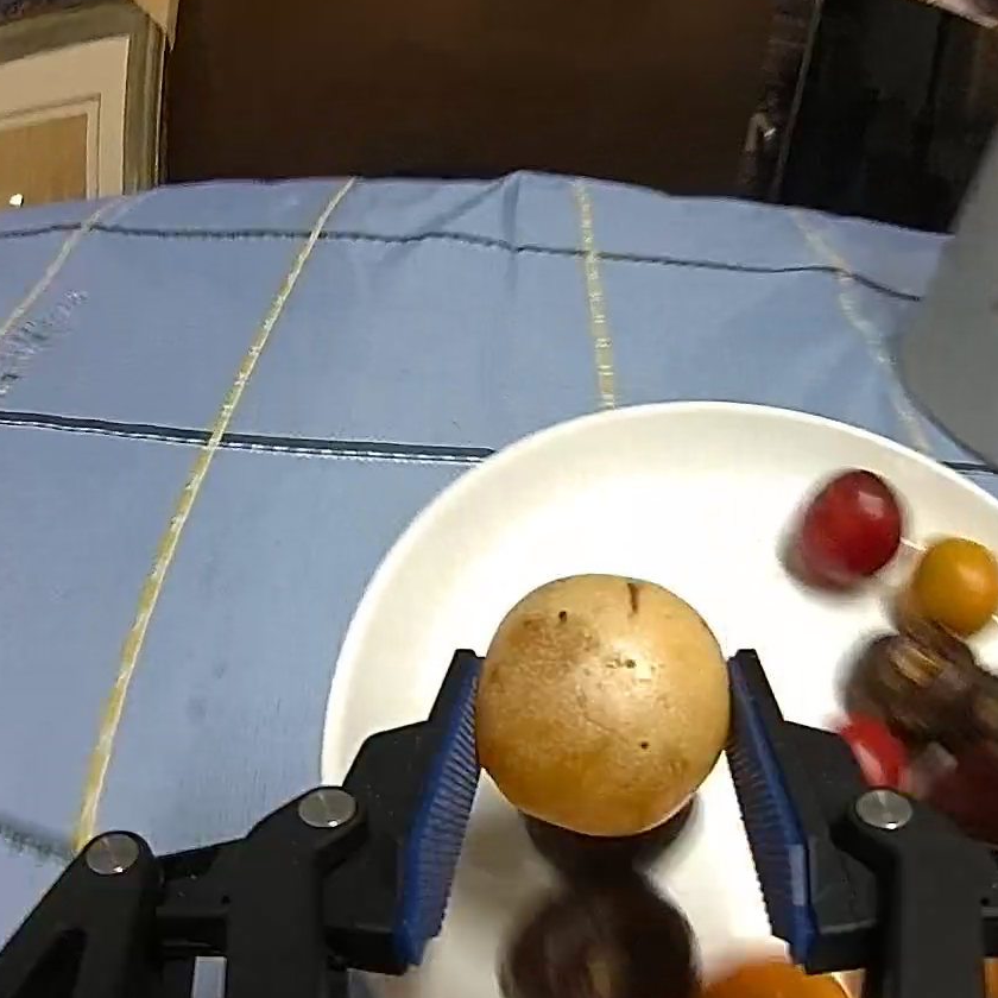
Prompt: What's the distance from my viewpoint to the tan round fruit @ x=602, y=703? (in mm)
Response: About 101 millimetres.

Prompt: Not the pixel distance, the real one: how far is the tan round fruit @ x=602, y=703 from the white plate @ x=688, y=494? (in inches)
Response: About 6 inches.

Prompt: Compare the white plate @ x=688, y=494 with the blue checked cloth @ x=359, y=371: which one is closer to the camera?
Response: The white plate.

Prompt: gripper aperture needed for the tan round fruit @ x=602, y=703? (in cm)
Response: About 4 centimetres.

